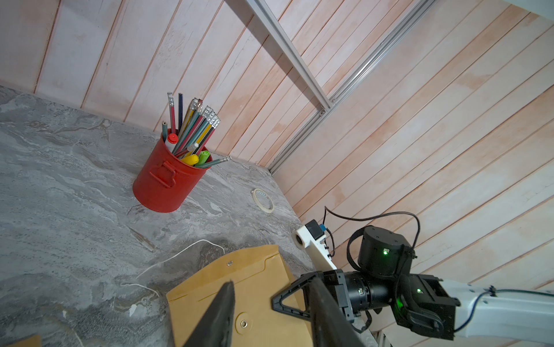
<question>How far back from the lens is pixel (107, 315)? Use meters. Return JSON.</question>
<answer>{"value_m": 0.220}</answer>
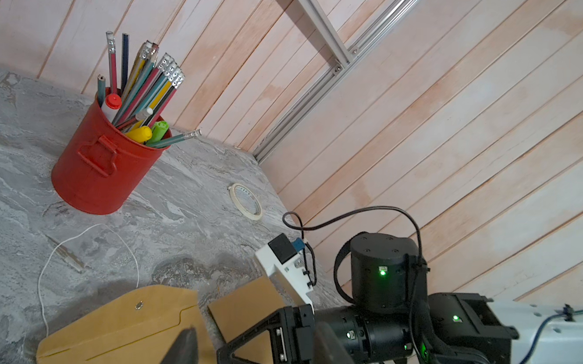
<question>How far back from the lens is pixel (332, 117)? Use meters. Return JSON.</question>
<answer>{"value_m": 0.877}</answer>
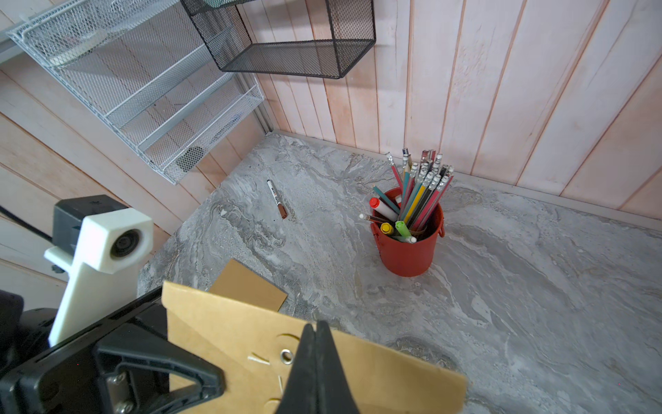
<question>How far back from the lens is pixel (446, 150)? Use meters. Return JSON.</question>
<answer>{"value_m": 0.502}</answer>
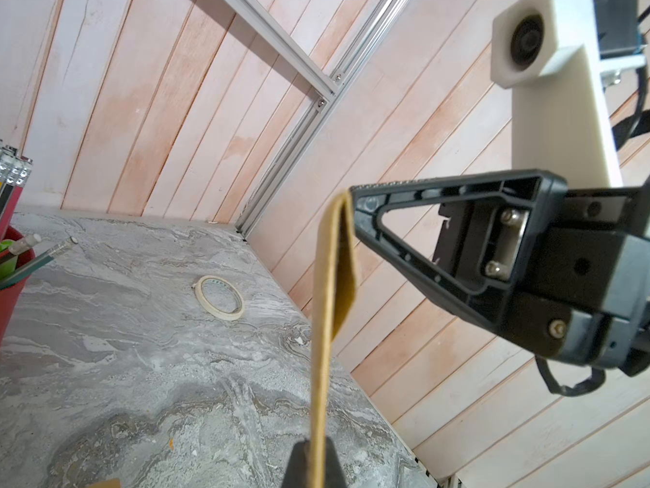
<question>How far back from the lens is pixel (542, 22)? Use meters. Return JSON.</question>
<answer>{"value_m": 0.148}</answer>
